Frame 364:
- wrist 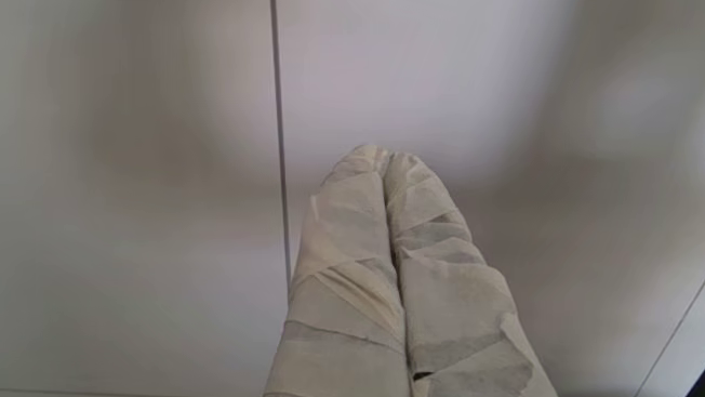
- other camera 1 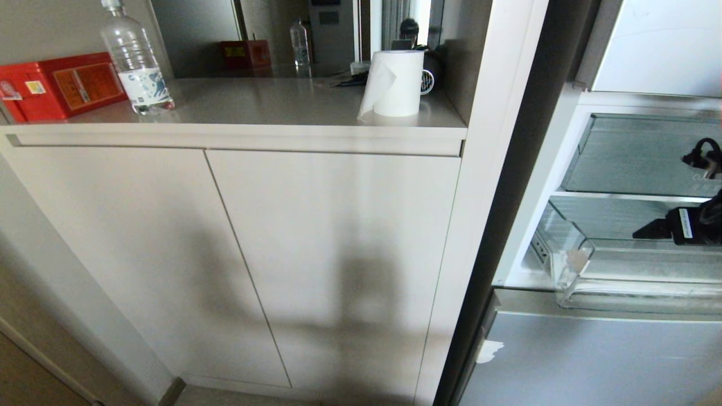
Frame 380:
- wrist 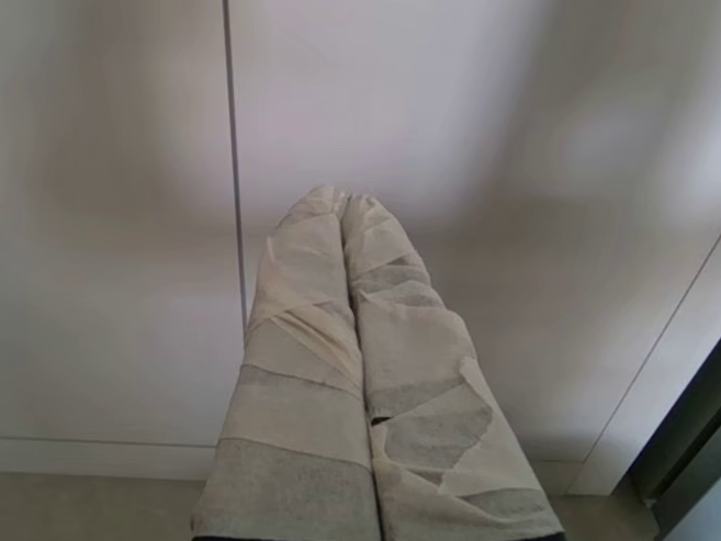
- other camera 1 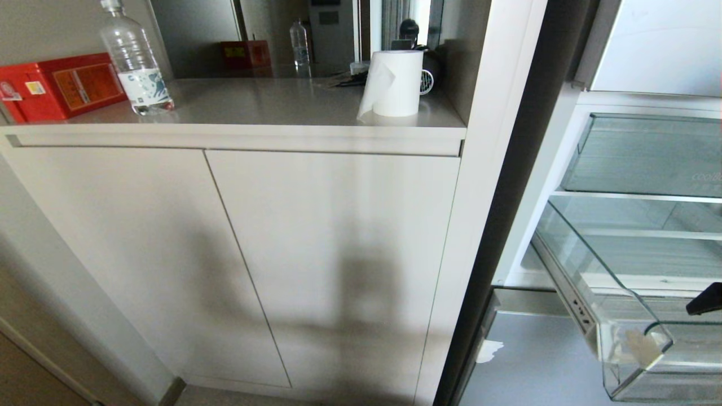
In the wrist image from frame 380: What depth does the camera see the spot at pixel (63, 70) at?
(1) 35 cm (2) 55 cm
(2) 55 cm
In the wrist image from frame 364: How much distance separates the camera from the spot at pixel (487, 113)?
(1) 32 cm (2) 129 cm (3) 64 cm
(3) 64 cm
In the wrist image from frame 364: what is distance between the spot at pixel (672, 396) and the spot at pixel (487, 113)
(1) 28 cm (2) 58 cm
(2) 58 cm
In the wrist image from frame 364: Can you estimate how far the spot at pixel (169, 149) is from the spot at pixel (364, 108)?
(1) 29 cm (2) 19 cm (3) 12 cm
(2) 19 cm
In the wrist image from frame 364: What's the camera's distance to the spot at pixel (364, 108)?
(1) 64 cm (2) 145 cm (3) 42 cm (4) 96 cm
(1) 64 cm
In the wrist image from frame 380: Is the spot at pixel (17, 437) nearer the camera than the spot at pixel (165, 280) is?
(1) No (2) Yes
(1) No
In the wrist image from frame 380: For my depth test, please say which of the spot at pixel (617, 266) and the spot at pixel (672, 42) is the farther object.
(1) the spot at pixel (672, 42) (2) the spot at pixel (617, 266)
(2) the spot at pixel (617, 266)
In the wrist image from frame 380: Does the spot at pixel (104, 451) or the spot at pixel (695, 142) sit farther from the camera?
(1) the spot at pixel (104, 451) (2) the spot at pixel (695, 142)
(1) the spot at pixel (104, 451)
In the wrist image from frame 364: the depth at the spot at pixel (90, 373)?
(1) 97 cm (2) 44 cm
(1) 97 cm
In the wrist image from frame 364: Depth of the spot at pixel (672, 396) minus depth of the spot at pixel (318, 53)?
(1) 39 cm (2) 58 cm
(1) 39 cm
